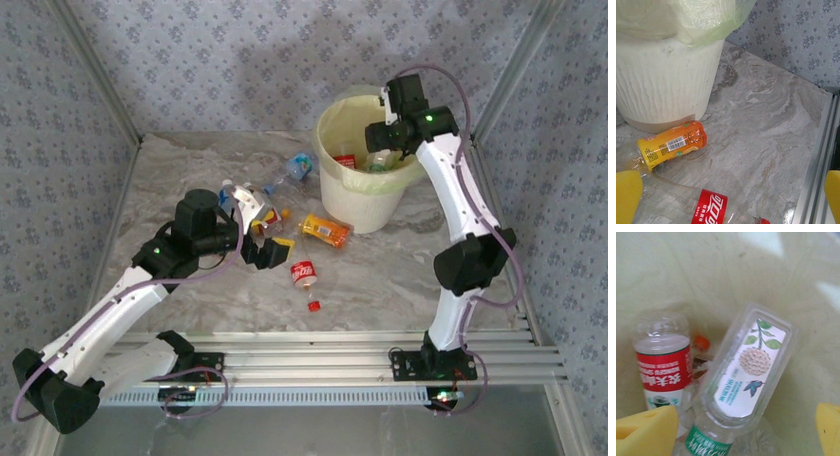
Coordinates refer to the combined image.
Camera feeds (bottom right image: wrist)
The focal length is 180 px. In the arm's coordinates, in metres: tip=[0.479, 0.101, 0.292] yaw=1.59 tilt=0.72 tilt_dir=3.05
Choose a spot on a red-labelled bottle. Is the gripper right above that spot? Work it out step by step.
Red-labelled bottle: at (662, 367)
Spot straight below the gripper: (740, 407)
Gap right in the image ≈ -0.084 m
Gap up in the image ≈ 0.041 m
Image right, in the arm's axes = (cos(yaw), sin(yaw)) = (cos(1.59), sin(1.59)) = (-0.019, 1.000)
Image up, in the arm's axes = (-sin(yaw), cos(yaw)) = (-1.000, -0.019)
Move = gap right × image right + gap up × image up = -0.084 × (-0.019, 1.000) + 0.041 × (-1.000, -0.019) = (-0.039, -0.085) m
Target = tip + move = (0.479, 0.101) + (-0.039, -0.085) = (0.440, 0.016) m
Length of the move = √((-0.039)² + (-0.085)²) = 0.094 m
Lined up (within 0.02 m)? 0.094 ≥ 0.02, so no
